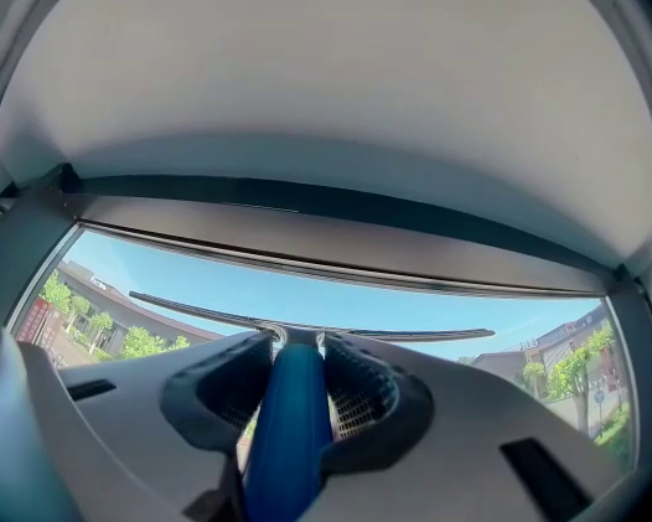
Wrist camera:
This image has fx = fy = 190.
Please give distance of the spot at (x=466, y=160) from the spot at (x=454, y=163). Measure in millimeters.
15 millimeters
I'm wondering how far the spot at (x=196, y=148) is from the spot at (x=339, y=155). Measure in millimeters.
163 millimeters
In this picture, how far from the camera is the spot at (x=196, y=148) in millimeters?
158 millimeters
